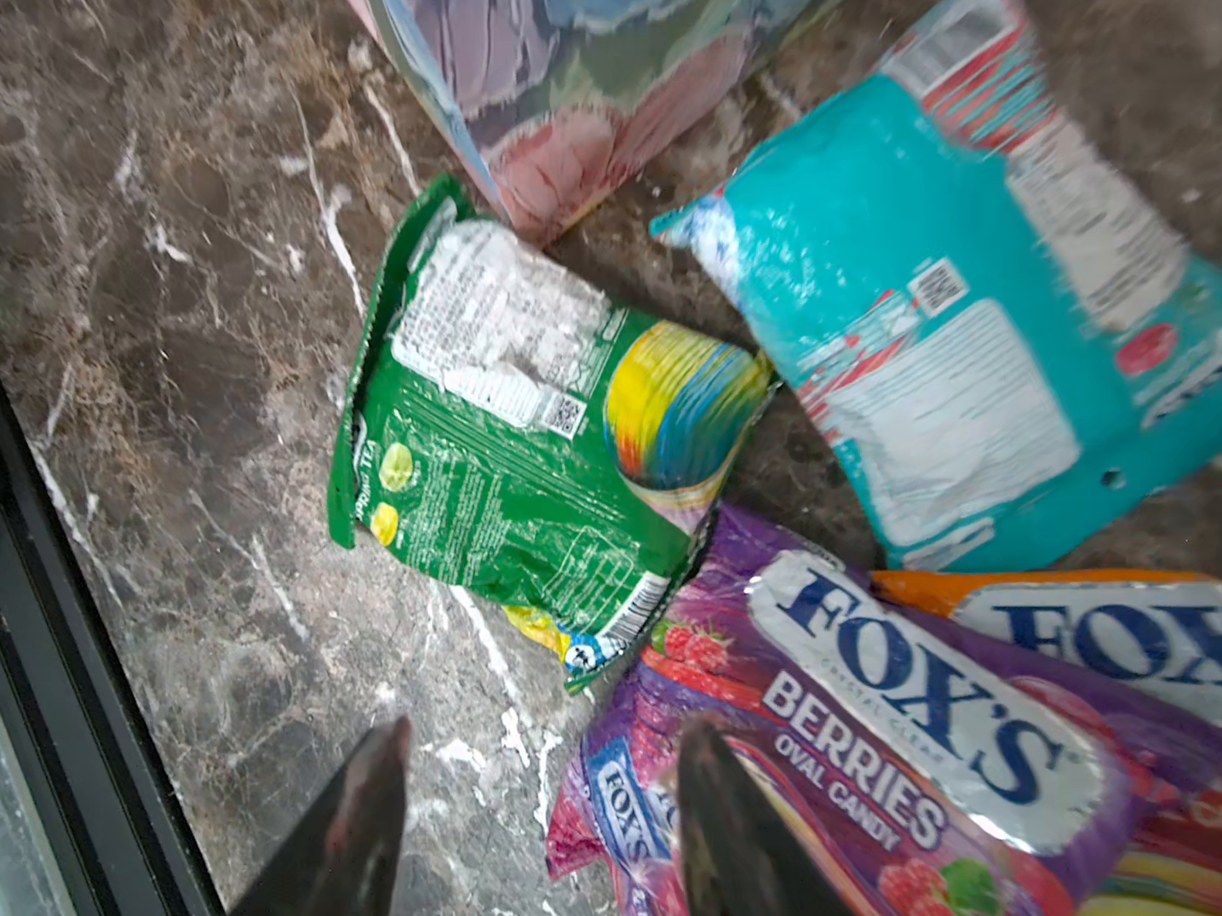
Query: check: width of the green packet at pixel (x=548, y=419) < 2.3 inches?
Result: No
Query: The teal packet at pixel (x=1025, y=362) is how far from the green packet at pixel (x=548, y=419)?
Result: 5.6 inches
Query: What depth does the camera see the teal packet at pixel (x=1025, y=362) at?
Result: 6.7 inches
